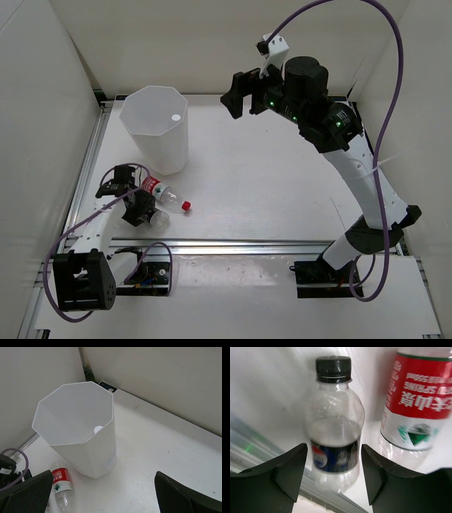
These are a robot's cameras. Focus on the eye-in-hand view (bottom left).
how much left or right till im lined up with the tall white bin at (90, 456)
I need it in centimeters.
Left 4.8 cm.

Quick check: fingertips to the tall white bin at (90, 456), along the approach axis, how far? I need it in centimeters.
20.5 cm.

